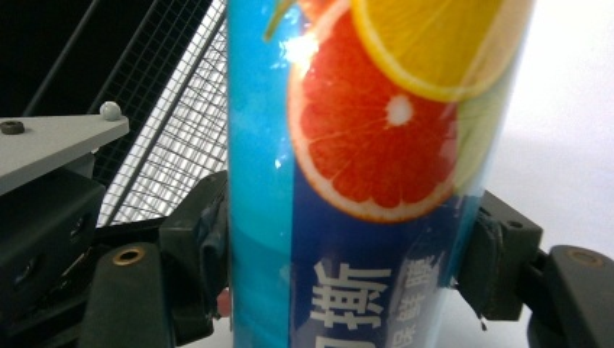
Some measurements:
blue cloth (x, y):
blue cloth not visible
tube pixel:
[348, 145]
